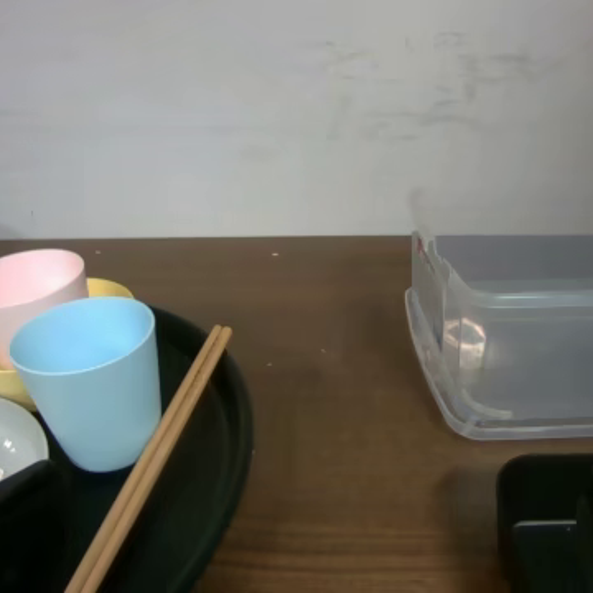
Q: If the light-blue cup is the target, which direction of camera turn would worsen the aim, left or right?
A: Right.
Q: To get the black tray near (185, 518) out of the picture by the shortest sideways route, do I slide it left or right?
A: Left.
